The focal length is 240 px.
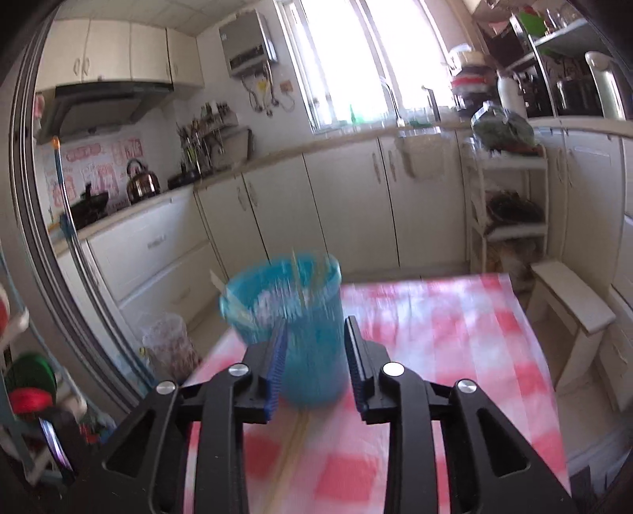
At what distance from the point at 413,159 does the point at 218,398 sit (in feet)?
3.385

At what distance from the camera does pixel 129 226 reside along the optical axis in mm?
923

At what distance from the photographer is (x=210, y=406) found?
2.31 inches

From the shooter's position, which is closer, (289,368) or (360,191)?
(289,368)

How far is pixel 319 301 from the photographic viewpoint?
0.685 feet

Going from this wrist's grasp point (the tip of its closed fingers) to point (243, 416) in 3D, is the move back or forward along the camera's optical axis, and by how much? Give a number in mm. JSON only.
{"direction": "back", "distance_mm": 64}

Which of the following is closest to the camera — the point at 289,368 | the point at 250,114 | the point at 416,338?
the point at 289,368

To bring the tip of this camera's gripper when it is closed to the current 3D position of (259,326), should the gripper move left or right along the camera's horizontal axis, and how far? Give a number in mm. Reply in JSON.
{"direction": "left", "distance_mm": 51}

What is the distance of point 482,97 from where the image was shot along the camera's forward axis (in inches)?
35.36

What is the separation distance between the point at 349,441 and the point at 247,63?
1978 mm

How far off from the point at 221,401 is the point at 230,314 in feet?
0.563

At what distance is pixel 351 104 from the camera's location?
4.642 ft

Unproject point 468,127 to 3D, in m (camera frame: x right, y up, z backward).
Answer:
(0.693, 0.630, -0.816)

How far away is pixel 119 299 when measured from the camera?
843mm

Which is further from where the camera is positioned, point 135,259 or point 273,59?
point 273,59

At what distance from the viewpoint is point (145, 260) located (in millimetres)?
1013

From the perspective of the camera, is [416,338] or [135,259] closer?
[416,338]

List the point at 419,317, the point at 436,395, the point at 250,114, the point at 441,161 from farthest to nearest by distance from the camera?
the point at 250,114
the point at 441,161
the point at 419,317
the point at 436,395

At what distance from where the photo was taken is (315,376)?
0.241 meters

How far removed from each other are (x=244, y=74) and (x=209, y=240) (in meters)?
1.278

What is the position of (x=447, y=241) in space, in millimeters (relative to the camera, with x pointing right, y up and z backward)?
(663, 118, -1102)

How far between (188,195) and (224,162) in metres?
0.506

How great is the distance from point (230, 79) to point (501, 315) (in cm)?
215.9

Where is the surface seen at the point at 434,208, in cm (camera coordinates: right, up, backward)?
(56.5, 27.3, -104.7)

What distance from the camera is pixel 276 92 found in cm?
144.0

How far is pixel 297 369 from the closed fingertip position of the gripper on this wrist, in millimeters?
124

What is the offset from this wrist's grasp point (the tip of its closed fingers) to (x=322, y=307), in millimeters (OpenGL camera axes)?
(4, -1, -83)
